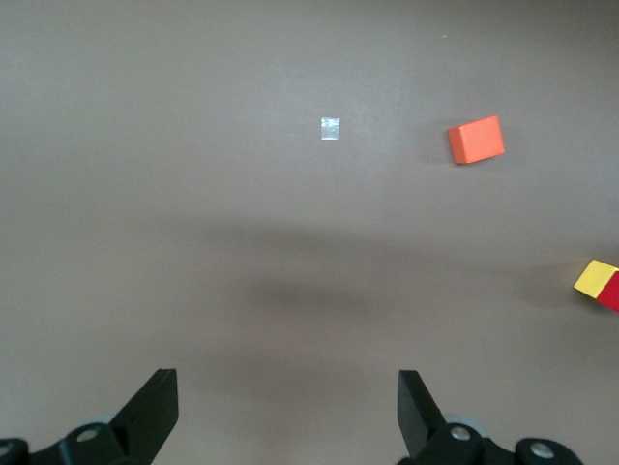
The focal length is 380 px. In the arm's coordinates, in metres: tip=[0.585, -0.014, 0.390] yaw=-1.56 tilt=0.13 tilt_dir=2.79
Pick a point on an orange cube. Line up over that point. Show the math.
Orange cube: pixel (476, 140)
Spot straight below the gripper: (318, 221)
Error right in the image ≈ 0.206 m
Error up in the image ≈ 0.109 m
Image right, in the arm's axes = (cos(yaw), sin(yaw)) = (cos(-1.56), sin(-1.56)) = (0.011, -1.000)
Image up, in the arm's axes = (-sin(yaw), cos(yaw)) = (1.000, 0.011)
Move = error right * image right + error up * image up = 0.206 * (0.011, -1.000) + 0.109 * (1.000, 0.011) = (0.111, -0.205) m
New position = tip + move = (0.585, -0.014) + (0.111, -0.205) = (0.696, -0.219) m
Distance to move = sqrt(0.111^2 + (-0.205)^2) = 0.233 m
Lined up to begin with (within 0.02 m)? 0.233 >= 0.02, so no
